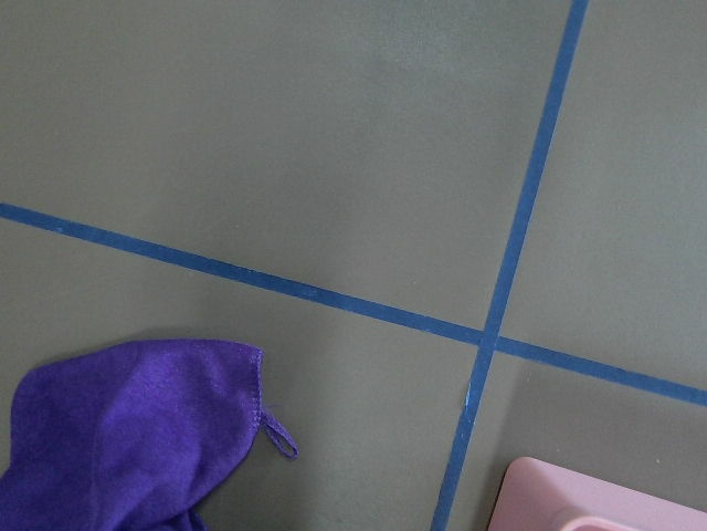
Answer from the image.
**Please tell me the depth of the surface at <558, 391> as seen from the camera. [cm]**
About 33.0 cm

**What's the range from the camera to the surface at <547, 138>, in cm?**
About 32.9 cm

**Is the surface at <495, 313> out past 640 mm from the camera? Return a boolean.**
False

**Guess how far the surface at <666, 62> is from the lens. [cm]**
About 32.9 cm

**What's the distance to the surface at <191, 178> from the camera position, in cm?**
About 33.2 cm

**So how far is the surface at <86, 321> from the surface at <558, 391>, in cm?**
About 31.1 cm

